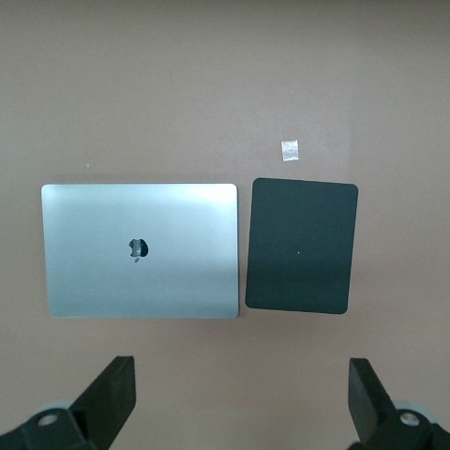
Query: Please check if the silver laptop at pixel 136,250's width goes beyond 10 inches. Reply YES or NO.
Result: NO.
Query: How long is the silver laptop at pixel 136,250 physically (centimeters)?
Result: 30.1 centimeters, roughly.
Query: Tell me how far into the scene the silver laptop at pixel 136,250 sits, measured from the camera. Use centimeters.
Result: The silver laptop at pixel 136,250 sits about 56.1 centimeters away.
